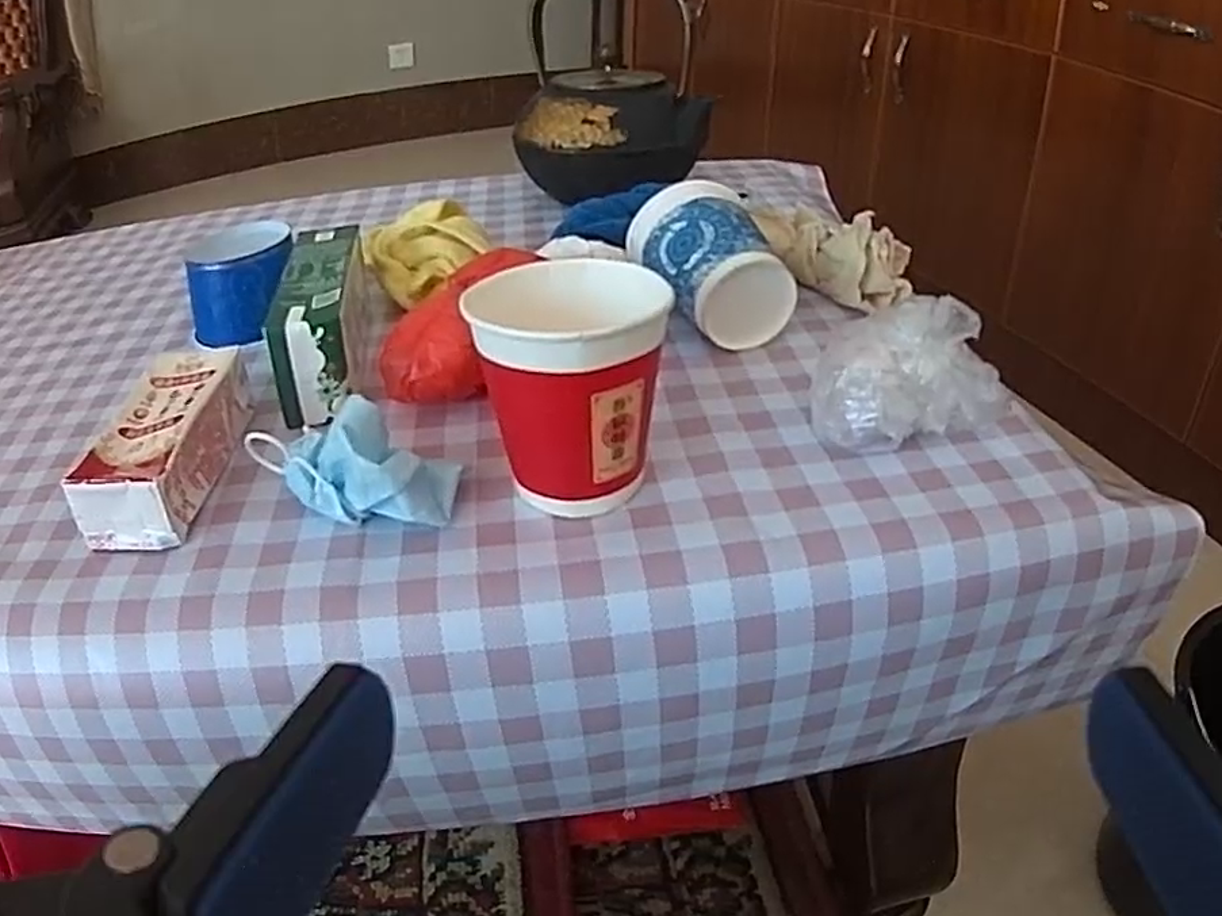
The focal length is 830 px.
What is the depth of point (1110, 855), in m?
0.607
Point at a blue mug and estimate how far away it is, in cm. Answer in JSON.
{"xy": [232, 272], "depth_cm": 39.8}
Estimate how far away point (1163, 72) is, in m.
0.906
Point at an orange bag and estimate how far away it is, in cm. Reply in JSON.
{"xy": [428, 359], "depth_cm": 34.5}
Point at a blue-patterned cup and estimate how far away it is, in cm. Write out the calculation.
Location: (705, 248)
Edges: (672, 209), (775, 337)
Span in the image = √((775 − 672)² + (337 − 209)²) = 164 px
True span ≈ 8.8 cm
Distance = focal length × true span / span in the image = 830 × 8.8 / 164 = 44.5 cm
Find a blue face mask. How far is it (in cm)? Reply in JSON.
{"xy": [345, 474], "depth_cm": 27.7}
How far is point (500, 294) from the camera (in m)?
0.297
